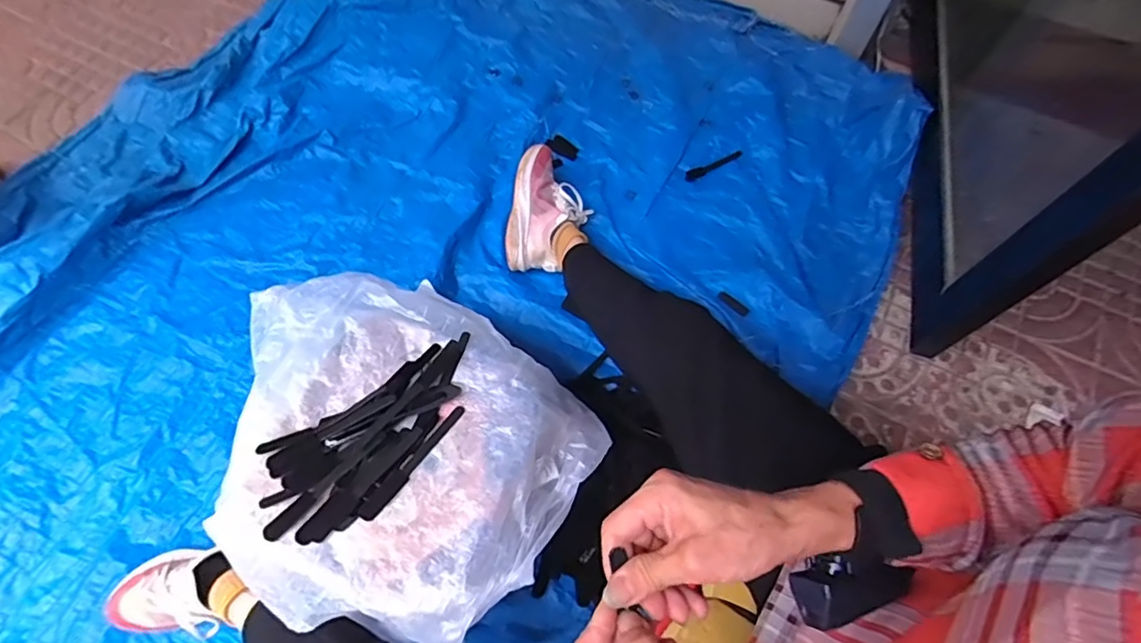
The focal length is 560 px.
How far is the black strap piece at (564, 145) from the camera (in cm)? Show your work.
Edge pixels: (548, 139), (577, 158)
Actual span ≈ 6.9 cm
Span in the image = sqrt((577 - 548)^2 + (158 - 139)^2) = 35 px
Distance from the camera = focal length * actual span / span in the image = 560 * 6.9 / 35 = 110.4 cm
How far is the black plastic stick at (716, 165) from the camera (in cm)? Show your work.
Edge pixels: (684, 177), (742, 154)
Actual span ≈ 12.1 cm
Span in the image = sqrt((742 - 684)^2 + (177 - 154)^2) = 62 px
Distance from the camera = focal length * actual span / span in the image = 560 * 12.1 / 62 = 109.3 cm
